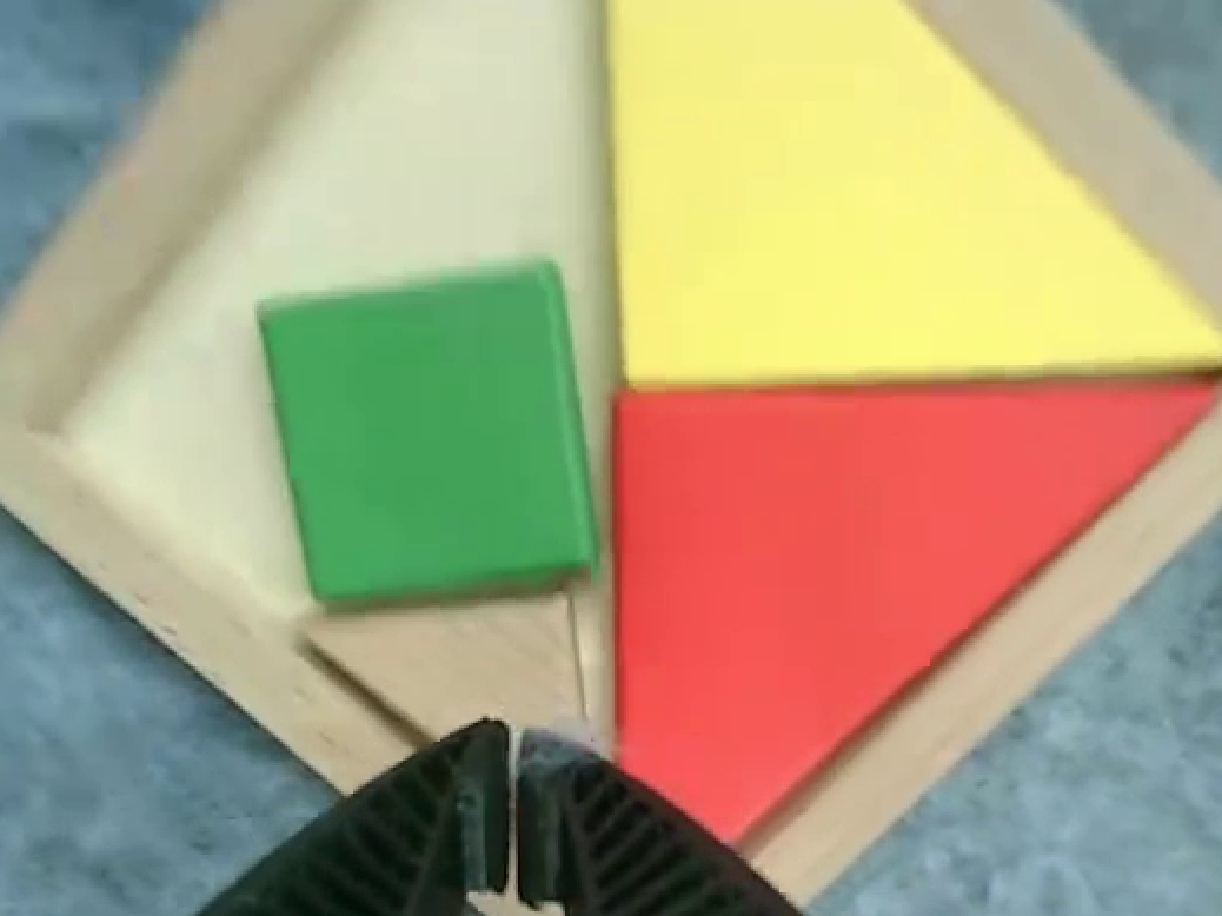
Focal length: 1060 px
**Look at the square wooden tray at column 60, row 344: is the green square to its left or its right in the photo?**
Right

**For a robot that picked up the square wooden tray at column 60, row 344, which way would it carry it to reach the small wood-coloured triangle at column 460, row 660, left or right in the frame?**
Right

**Which horizontal direction in the frame leads the large red triangle at column 858, row 554 to the green square?**
Left

**Is it left or right that the large yellow triangle at column 858, row 180 needs to move in order to be horizontally centred in the image?**
Left

**If someone slid the green square over to the small wood-coloured triangle at column 460, row 660, would it travel up or down in the frame?**
Down

**is the green square less than 7.9 cm across**
Yes

**To head to the green square, should the large yellow triangle at column 858, row 180 move down or up in the image?**
Down

